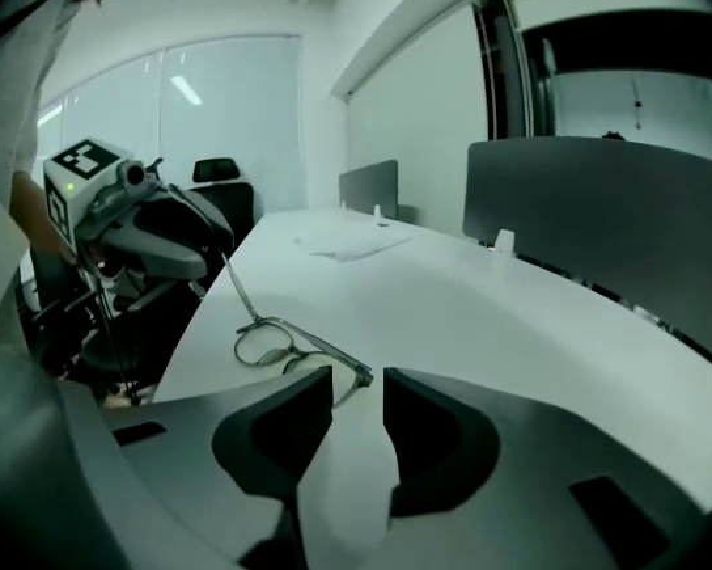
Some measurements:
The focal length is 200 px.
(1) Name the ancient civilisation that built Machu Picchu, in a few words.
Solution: The Inca
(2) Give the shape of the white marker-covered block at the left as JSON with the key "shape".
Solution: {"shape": "cube-like"}
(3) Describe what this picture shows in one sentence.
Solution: A gripper's dark jaws are near a pair of glasses on a long white desk in an office, with grey divider panels on the right and another gripper-like device with black-and-white markers on the left.
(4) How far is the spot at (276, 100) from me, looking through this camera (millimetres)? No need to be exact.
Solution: The depth is 1179mm.
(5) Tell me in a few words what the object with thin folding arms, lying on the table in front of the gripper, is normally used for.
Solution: Helping someone see clearly
